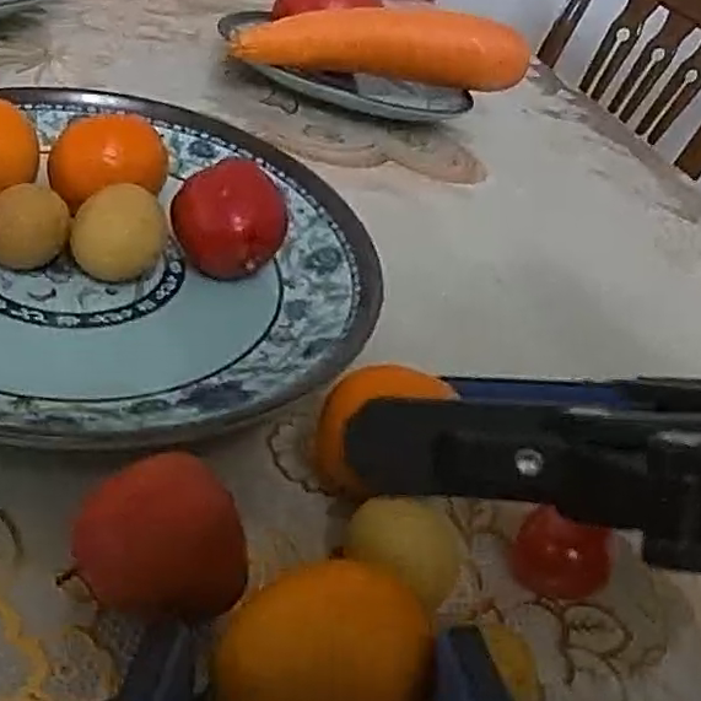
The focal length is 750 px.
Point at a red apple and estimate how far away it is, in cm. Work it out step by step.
Pixel: (160, 534)
Edge pixels: (71, 545), (243, 530)
Span in the image = sqrt((243 - 71)^2 + (545 - 530)^2) = 173 px
Physical span ≈ 3.0 cm
Depth = focal length * physical span / span in the image = 750 * 3.0 / 173 = 13.0 cm
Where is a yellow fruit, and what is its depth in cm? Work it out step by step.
Pixel: (404, 548)
Edge pixels: (357, 507), (459, 578)
Span in the image = sqrt((459 - 357)^2 + (578 - 507)^2) = 124 px
Physical span ≈ 2.5 cm
Depth = focal length * physical span / span in the image = 750 * 2.5 / 124 = 15.1 cm
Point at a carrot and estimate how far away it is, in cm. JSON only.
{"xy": [382, 46], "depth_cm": 33.3}
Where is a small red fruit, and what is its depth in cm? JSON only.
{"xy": [566, 551], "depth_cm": 16.0}
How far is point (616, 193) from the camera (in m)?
0.41
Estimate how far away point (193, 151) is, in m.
0.25
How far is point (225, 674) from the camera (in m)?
0.12
